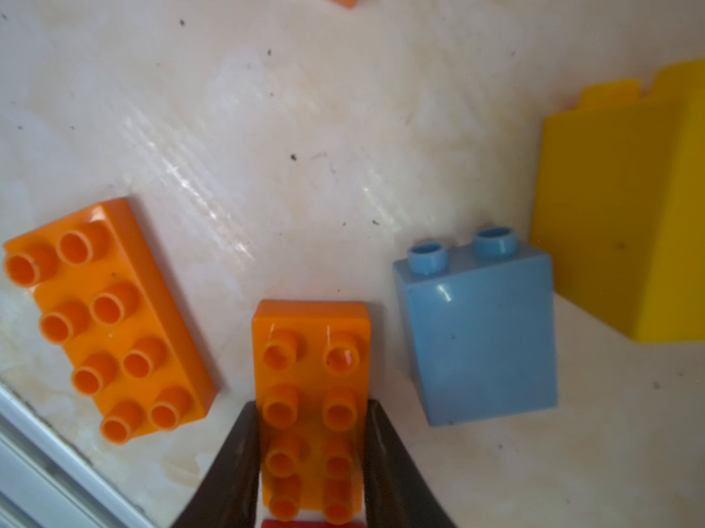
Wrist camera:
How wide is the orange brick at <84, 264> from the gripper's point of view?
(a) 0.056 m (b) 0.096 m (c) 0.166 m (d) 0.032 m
(d)
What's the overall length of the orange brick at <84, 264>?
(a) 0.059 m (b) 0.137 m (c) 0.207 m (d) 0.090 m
(a)
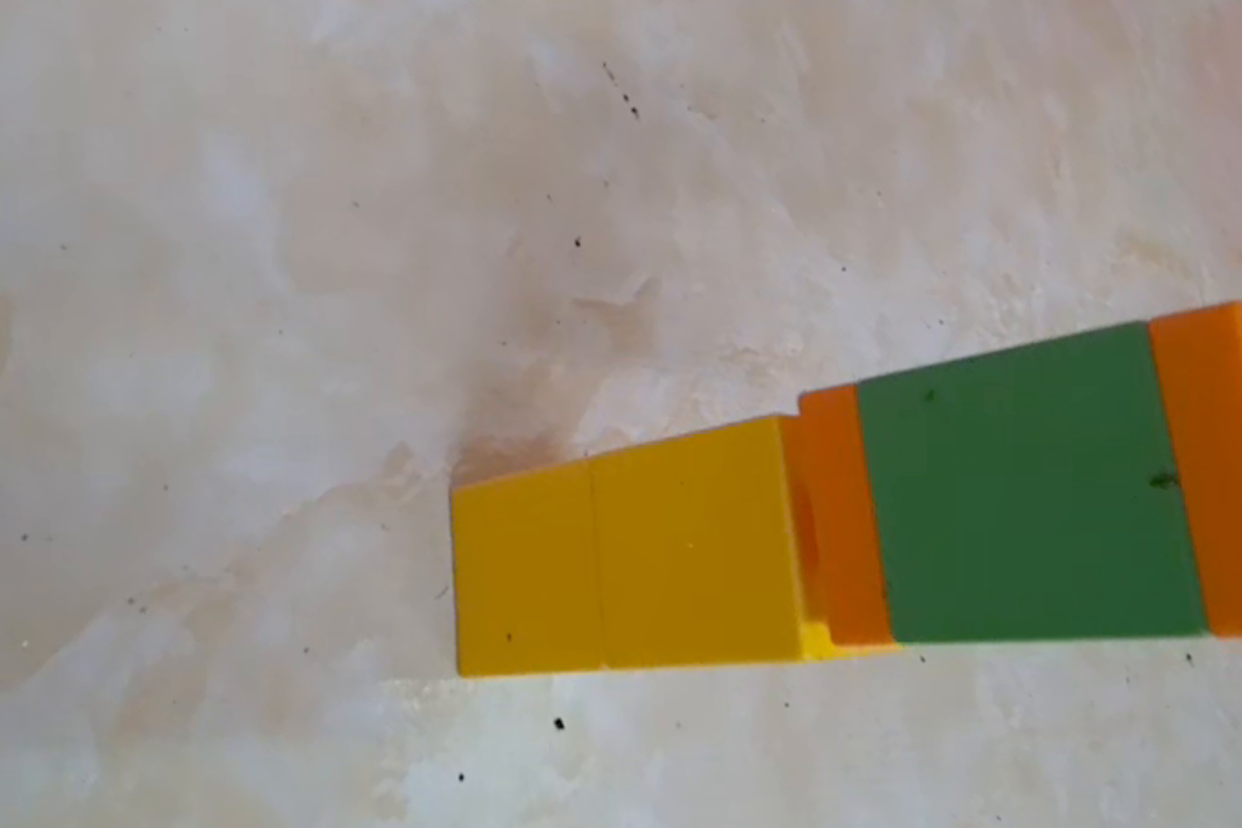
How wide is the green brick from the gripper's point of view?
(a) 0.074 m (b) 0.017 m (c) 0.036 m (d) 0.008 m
(c)
